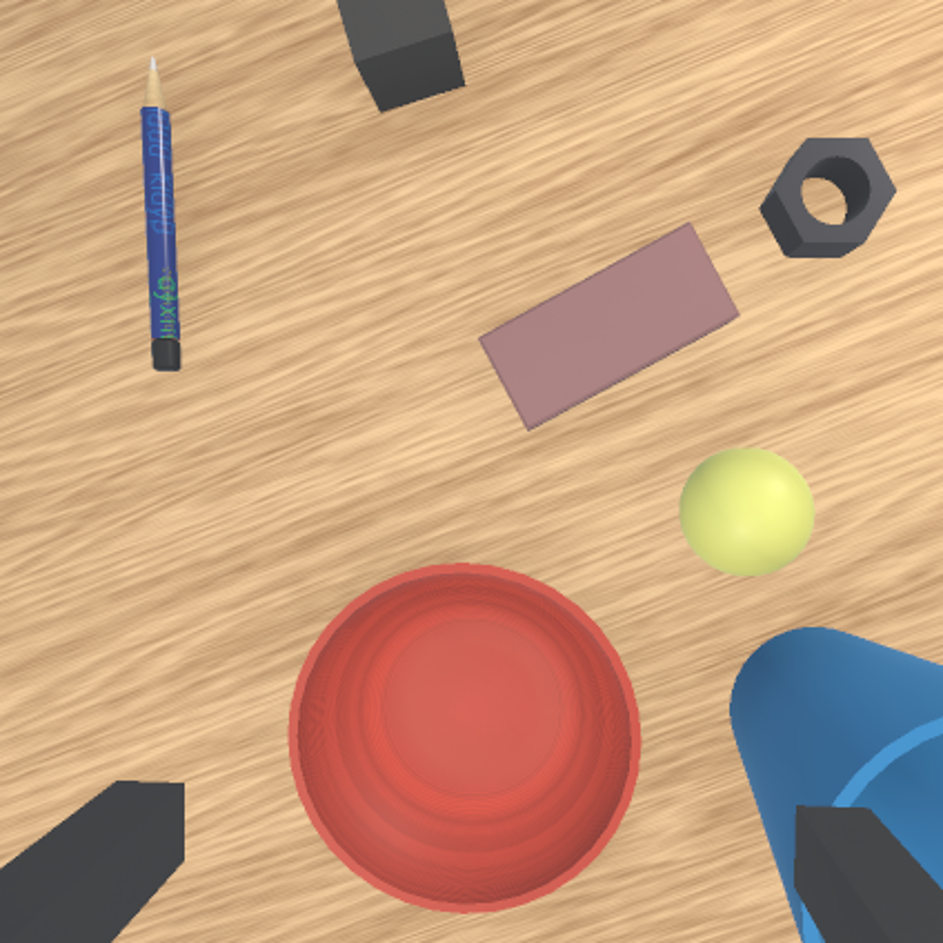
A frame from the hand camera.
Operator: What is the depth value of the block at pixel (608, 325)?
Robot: 0.212 metres
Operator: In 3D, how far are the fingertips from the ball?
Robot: 0.112 metres
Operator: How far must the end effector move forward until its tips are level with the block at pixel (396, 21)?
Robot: 0.082 metres
